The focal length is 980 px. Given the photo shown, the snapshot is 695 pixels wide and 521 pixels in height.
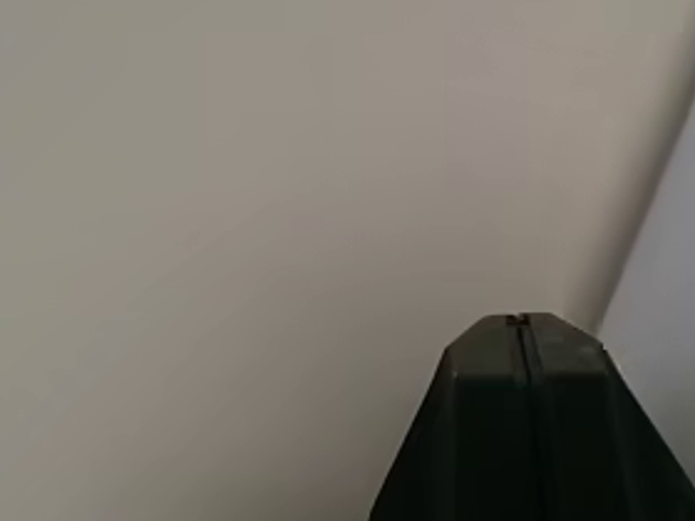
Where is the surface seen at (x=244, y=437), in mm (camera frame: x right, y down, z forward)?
(-17, 30, 167)

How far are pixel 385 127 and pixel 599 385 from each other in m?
0.102

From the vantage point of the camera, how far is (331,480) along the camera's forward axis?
0.162 metres

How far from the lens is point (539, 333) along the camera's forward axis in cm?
10.0

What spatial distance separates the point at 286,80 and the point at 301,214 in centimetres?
2.9

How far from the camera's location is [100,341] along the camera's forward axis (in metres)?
0.179

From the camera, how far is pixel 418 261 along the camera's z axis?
0.171 meters

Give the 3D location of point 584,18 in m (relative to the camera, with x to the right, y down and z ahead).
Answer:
(0.045, -0.046, 0.184)

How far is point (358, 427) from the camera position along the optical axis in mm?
164

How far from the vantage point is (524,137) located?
17.6cm

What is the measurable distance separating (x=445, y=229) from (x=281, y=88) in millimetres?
44

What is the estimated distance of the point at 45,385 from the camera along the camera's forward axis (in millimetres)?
178

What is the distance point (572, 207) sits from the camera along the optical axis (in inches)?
6.70

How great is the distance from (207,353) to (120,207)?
3.5 centimetres

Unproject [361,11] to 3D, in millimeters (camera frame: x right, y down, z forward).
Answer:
(3, -48, 194)

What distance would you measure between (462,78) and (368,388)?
0.200ft

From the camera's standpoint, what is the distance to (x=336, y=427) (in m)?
0.164

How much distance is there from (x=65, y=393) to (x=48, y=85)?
2.51 inches
